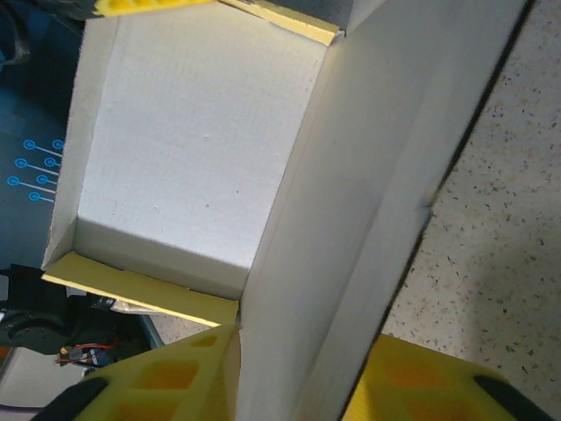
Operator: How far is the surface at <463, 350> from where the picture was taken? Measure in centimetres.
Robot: 21 cm
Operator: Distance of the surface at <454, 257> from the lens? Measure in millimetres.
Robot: 228 mm
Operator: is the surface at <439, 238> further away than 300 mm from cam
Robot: no
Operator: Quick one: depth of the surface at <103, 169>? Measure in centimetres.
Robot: 23 cm
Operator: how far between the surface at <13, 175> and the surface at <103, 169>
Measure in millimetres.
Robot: 524 mm
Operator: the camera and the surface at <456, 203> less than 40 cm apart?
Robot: yes
